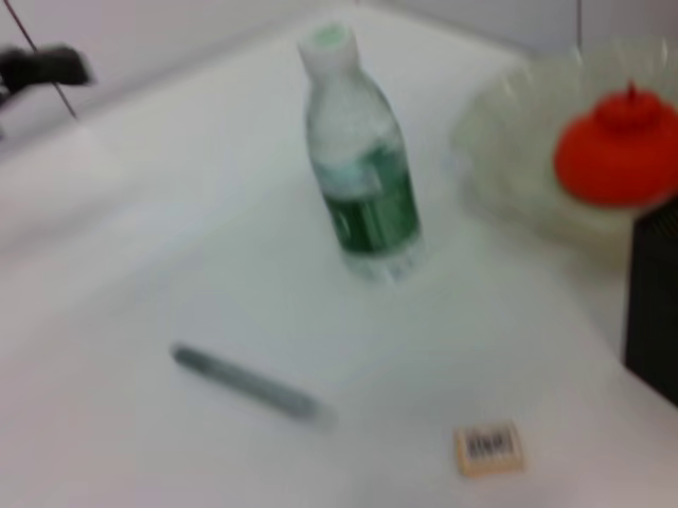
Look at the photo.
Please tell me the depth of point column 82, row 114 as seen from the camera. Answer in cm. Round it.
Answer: 81
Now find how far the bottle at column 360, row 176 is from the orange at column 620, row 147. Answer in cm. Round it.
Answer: 17
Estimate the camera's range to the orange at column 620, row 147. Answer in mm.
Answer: 420
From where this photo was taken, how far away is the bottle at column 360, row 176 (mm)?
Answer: 386
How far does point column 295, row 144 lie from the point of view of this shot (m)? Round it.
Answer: 0.62
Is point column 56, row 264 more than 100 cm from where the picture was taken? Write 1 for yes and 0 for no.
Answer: 0
